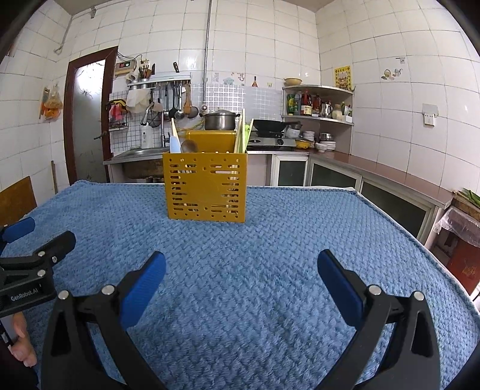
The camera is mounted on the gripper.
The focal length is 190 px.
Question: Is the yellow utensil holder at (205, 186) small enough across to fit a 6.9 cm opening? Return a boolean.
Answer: false

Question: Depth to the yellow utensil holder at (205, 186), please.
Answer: It's about 32.7 cm away.

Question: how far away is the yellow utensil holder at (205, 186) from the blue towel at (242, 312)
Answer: Approximately 22.1 cm.

